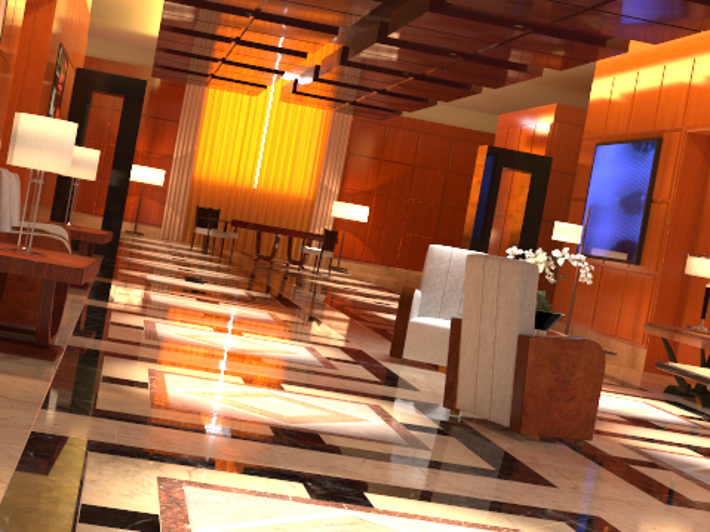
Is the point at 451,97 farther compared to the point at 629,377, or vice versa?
the point at 451,97

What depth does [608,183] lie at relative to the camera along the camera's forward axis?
1610cm

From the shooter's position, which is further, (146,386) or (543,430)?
(543,430)

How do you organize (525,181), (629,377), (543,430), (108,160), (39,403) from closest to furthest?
(39,403)
(543,430)
(629,377)
(525,181)
(108,160)

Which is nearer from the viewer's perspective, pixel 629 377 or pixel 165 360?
pixel 165 360

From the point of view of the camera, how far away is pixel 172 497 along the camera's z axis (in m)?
4.32

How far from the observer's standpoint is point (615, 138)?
16254mm

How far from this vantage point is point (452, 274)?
10.6 metres

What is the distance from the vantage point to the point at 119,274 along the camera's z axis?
14723 millimetres

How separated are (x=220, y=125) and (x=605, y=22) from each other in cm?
1817

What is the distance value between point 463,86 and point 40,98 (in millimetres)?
7898

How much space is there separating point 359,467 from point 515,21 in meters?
8.86

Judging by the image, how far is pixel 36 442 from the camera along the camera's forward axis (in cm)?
479

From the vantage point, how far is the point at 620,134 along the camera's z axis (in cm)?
1619

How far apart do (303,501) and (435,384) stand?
4672 mm

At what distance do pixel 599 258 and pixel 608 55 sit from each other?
111 inches

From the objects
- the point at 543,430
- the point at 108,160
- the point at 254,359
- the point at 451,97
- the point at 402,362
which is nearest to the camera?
the point at 543,430

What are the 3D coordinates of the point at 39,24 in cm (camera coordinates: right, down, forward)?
(-318, -243, 1308)

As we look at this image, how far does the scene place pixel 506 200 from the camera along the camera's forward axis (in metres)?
22.9

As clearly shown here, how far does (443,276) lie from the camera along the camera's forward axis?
1064cm

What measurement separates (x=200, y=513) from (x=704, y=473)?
389cm

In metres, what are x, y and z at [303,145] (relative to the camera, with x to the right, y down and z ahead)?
(-1.19, -2.75, 30.01)

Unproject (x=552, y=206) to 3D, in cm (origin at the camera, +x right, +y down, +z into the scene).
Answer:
(315, -95, 2115)
